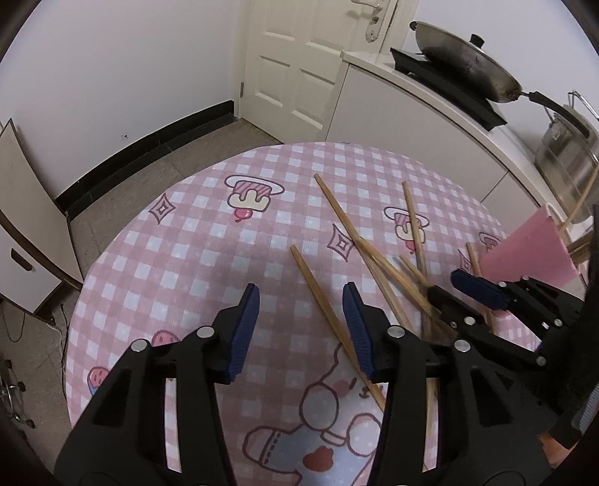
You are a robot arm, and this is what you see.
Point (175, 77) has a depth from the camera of 38 in.
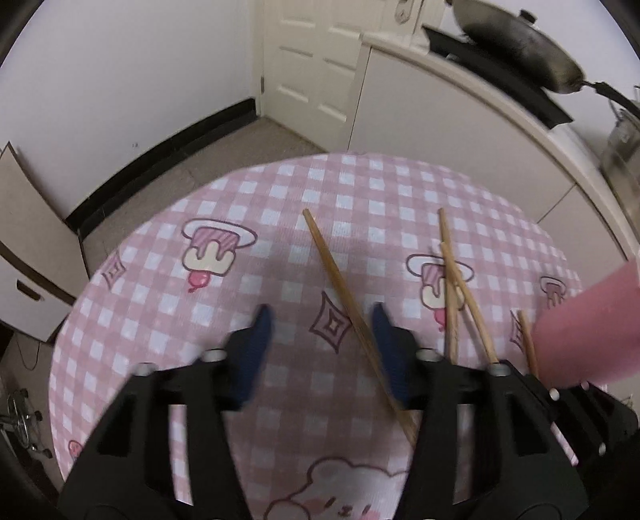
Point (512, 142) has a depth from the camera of 10 in.
